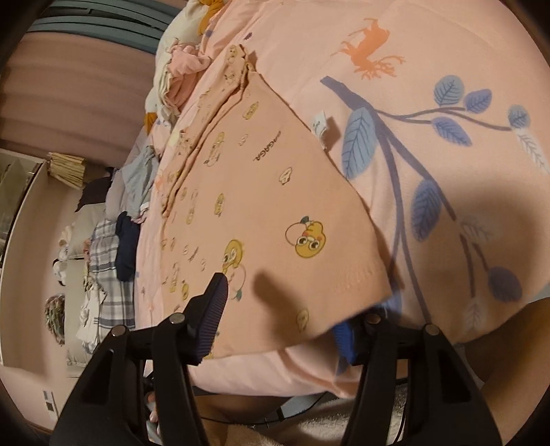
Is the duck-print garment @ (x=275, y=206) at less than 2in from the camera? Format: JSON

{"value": false}

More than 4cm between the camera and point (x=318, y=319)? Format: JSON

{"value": true}

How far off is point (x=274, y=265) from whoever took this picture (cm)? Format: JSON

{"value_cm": 12.9}

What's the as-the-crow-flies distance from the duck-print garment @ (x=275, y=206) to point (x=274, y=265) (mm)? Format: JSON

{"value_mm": 38}

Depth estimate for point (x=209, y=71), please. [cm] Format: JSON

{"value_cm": 41.8}

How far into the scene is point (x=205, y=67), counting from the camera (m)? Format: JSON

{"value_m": 0.428}

